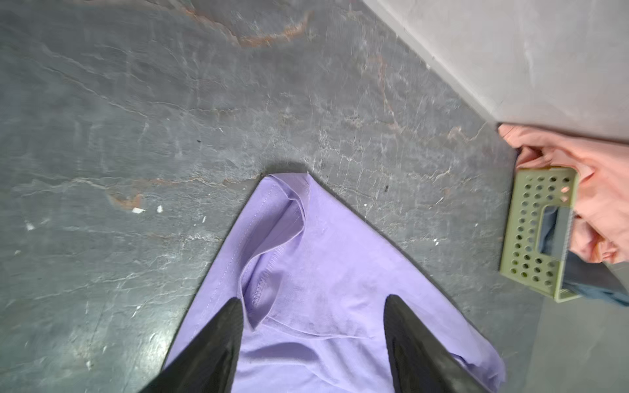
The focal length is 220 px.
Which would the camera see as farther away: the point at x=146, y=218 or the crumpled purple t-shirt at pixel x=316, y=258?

The crumpled purple t-shirt at pixel x=316, y=258

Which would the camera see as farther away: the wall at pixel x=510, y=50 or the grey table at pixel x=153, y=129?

The wall

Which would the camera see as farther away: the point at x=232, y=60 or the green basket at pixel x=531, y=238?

The green basket at pixel x=531, y=238

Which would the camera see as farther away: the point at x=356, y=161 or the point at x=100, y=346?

The point at x=356, y=161

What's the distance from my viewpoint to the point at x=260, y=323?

About 21.2 centimetres

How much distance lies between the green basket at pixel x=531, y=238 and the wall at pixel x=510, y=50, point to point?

About 30.1 centimetres

